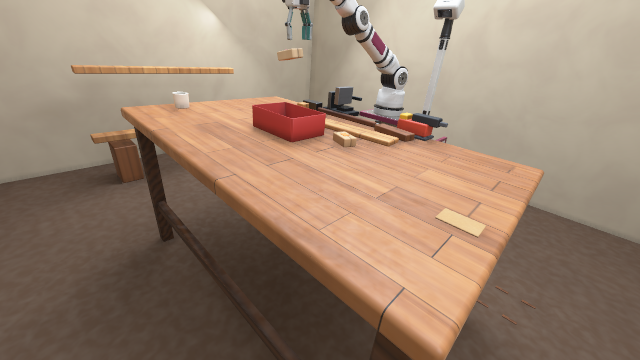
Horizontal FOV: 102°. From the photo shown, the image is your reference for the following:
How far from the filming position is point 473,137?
2.480 metres

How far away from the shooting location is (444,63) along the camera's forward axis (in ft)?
8.150

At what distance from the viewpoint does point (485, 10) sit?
2.167 meters

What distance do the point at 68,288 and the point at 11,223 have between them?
81.9 centimetres

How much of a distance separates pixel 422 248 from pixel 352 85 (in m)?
3.077

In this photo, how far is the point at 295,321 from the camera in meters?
1.161

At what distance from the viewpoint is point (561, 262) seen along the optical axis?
1.658 m

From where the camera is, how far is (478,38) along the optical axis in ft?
7.382

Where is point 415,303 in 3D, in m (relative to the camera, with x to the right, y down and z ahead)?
(0.137, 0.177, 0.378)

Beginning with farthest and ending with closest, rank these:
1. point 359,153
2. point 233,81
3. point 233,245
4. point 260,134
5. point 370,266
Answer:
point 233,81, point 233,245, point 260,134, point 359,153, point 370,266

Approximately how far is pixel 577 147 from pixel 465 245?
2279mm

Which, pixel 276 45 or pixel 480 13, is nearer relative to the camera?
pixel 480 13

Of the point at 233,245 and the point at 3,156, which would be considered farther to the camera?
the point at 3,156

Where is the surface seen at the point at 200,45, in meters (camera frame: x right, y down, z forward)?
(-1.176, -1.323, 2.589)

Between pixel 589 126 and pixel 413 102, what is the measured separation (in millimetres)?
1376

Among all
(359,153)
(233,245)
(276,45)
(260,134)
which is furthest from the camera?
(276,45)

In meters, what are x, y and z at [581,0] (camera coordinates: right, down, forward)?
(1.782, -1.223, 1.794)

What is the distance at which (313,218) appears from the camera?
0.548 meters

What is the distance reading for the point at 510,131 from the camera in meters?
2.268

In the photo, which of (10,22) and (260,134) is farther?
(10,22)

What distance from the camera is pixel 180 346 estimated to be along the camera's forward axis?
1.030 metres

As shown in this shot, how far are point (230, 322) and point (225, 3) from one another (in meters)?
2.844

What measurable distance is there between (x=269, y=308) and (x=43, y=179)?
7.232 ft
